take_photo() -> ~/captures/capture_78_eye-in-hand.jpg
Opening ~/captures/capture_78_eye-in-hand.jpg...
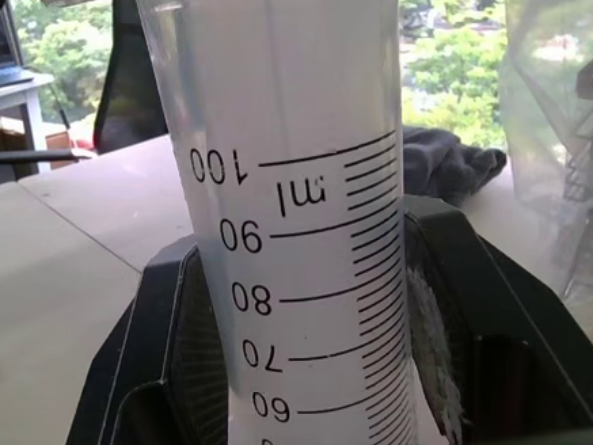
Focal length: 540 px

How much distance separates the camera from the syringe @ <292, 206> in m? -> Roughly 0.075 m from the viewpoint.
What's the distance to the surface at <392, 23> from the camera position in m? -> Roughly 0.077 m.
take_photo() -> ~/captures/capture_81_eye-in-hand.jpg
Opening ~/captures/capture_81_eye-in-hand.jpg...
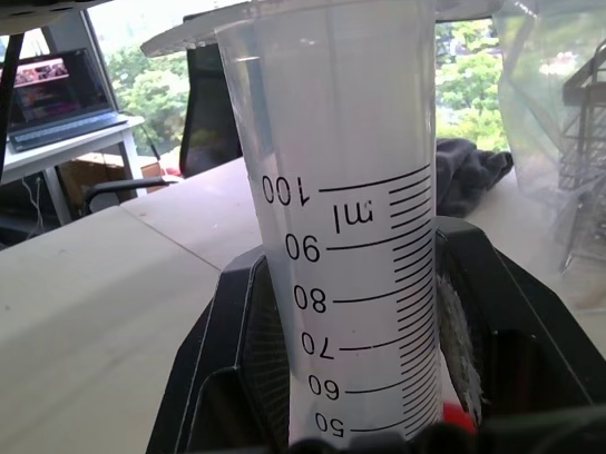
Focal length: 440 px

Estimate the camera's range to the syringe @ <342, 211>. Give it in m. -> I'd say 0.072 m.
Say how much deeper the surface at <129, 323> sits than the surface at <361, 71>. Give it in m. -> Estimated 0.256 m.
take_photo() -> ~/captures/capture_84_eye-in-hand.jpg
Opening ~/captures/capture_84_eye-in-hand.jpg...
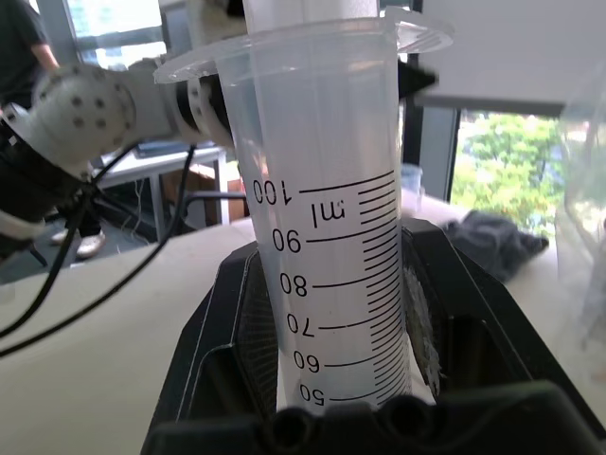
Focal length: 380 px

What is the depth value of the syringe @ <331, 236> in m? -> Somewhere near 0.075 m.
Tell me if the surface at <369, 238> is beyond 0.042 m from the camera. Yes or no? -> Yes
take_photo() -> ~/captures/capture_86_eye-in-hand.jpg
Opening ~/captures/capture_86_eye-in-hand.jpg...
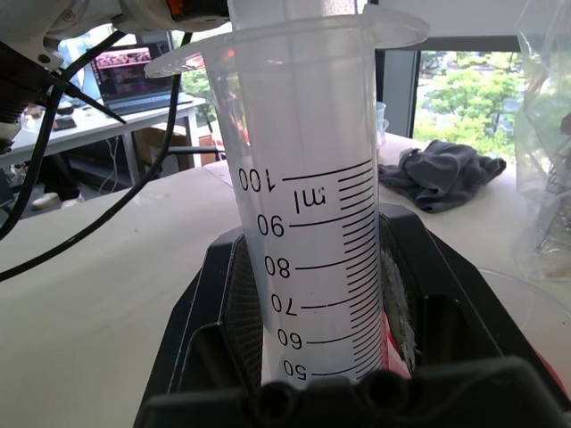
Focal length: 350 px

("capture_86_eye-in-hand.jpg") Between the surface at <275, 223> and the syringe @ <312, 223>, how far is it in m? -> 0.008 m
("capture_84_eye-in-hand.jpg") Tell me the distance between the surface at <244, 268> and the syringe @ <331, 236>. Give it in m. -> Best guess: 0.020 m.
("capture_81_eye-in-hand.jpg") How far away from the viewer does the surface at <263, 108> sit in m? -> 0.072 m from the camera.
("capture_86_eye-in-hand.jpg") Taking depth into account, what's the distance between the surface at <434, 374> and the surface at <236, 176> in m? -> 0.054 m
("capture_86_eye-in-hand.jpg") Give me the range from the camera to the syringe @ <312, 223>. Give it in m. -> The syringe @ <312, 223> sits about 0.074 m away.
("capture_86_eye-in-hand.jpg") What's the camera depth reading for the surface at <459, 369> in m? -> 0.061 m, roughly.
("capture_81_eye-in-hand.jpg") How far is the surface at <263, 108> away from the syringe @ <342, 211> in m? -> 0.021 m
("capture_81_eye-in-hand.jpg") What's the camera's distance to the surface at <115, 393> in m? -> 0.262 m or so.
